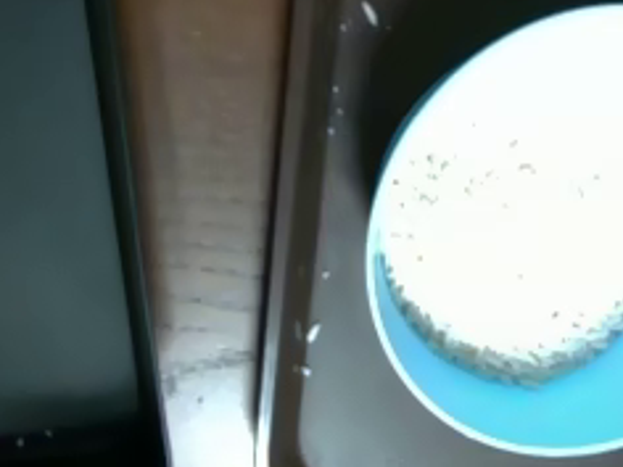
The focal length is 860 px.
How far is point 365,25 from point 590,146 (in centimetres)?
7.5

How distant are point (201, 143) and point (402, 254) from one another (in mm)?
66

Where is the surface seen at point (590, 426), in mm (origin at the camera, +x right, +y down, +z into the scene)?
(82, 57, 253)

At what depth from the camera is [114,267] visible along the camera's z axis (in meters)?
0.25

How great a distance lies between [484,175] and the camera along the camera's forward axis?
0.25 metres

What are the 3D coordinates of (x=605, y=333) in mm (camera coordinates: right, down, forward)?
(92, 31, 269)

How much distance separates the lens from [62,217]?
0.810 ft

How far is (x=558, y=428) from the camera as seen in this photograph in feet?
0.83

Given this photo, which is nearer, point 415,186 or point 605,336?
point 415,186

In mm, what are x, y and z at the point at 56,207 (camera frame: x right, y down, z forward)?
(-73, -8, 246)

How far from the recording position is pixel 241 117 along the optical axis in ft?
0.81

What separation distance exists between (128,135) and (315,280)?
7.1 cm

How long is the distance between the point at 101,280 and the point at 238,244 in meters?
0.04

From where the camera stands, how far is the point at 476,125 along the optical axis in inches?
9.66

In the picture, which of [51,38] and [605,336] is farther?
[605,336]

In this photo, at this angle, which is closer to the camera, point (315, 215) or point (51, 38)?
point (51, 38)

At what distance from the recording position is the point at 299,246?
0.26 m

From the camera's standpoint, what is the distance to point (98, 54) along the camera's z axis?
0.771 ft

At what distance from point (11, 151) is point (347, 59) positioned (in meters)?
0.10

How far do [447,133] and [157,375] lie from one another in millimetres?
110

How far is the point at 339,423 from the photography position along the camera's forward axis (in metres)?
0.28
